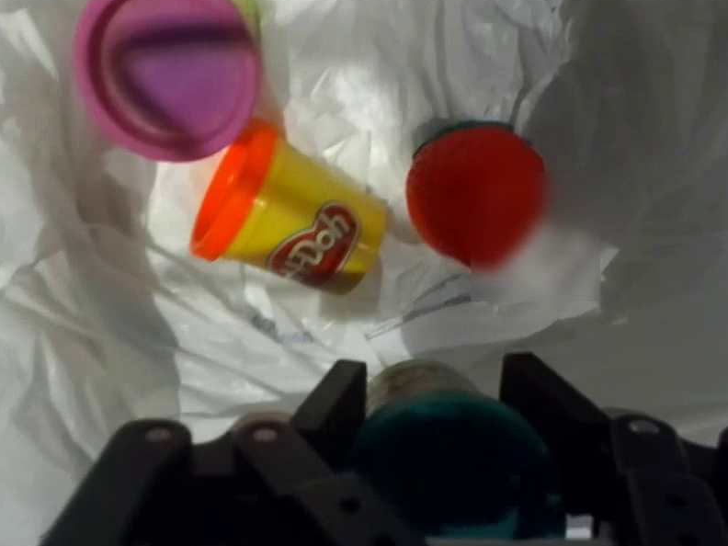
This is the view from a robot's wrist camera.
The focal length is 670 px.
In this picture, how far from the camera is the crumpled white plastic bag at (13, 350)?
18.9 centimeters
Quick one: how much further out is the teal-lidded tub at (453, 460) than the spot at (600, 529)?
2.6 centimeters
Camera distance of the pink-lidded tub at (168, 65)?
18.1 centimeters
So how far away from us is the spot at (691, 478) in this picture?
10.4 centimeters
